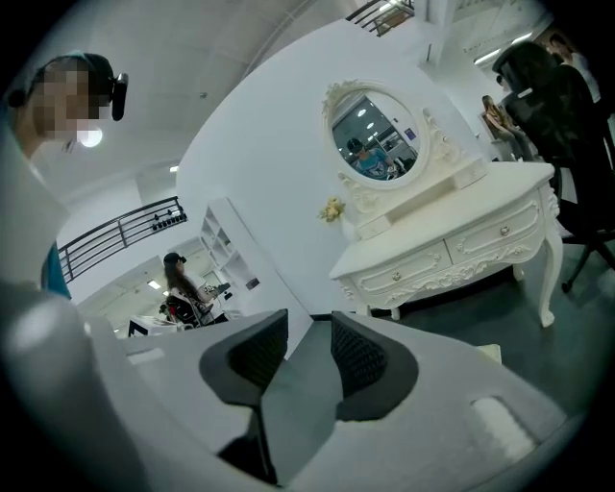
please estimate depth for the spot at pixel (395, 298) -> 20.5 in
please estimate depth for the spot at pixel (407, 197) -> 24.6 in
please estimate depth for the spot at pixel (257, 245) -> 63.9 in
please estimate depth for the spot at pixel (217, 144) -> 51.3 in
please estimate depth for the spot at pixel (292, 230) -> 49.2 in
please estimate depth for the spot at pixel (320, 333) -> 58.3 in
